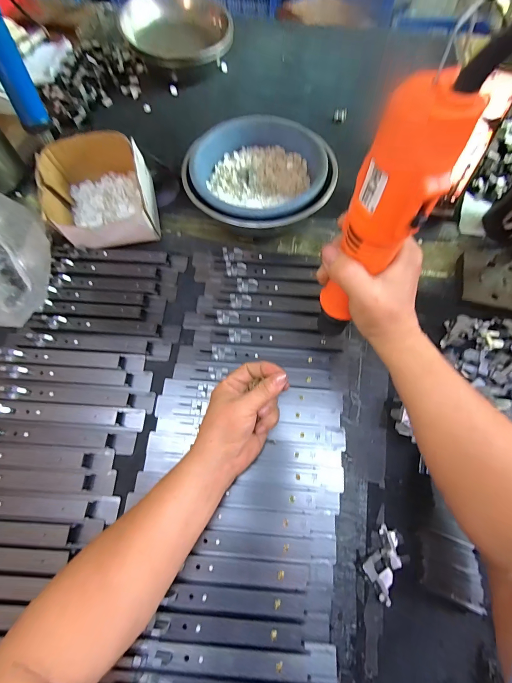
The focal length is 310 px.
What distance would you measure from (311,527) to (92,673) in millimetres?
200

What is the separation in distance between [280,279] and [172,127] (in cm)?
41.2

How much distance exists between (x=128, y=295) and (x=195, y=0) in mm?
633

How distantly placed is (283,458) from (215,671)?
0.180 m

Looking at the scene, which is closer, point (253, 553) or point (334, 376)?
point (253, 553)

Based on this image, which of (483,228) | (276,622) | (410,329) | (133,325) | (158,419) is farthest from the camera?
(483,228)

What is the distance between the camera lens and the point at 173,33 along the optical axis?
0.626 m

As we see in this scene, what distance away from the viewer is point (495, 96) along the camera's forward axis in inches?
15.22

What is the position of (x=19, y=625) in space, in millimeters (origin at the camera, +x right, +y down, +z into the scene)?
(-170, 204, 223)

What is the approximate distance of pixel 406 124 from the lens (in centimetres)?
14.7

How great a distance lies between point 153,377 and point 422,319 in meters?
0.368

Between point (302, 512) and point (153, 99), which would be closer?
point (302, 512)

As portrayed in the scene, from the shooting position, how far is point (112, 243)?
449mm

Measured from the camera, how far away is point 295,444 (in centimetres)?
34.0

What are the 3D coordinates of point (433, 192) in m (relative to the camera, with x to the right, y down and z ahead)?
(0.094, -0.079, 0.165)

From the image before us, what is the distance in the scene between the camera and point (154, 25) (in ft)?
1.999

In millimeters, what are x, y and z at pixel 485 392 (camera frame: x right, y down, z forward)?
(258, 57, 347)

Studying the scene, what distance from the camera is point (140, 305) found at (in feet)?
1.392

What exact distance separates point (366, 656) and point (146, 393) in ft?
1.105

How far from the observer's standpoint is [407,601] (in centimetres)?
29.0

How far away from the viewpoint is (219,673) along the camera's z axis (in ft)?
0.853

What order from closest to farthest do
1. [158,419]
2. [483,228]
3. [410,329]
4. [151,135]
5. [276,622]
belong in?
1. [410,329]
2. [276,622]
3. [158,419]
4. [483,228]
5. [151,135]

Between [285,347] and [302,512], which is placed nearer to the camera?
[302,512]
